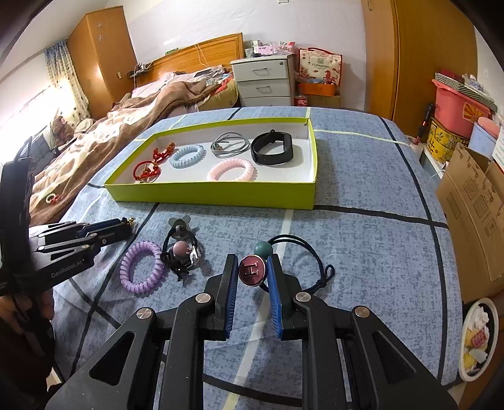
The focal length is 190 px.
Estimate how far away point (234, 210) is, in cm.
19.1
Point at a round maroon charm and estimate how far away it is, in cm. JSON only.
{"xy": [252, 268], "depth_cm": 10.8}
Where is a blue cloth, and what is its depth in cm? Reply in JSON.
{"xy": [377, 222], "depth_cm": 15.1}
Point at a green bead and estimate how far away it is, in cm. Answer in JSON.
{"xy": [263, 249], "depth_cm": 12.6}
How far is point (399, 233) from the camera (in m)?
0.14
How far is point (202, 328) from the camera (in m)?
0.06
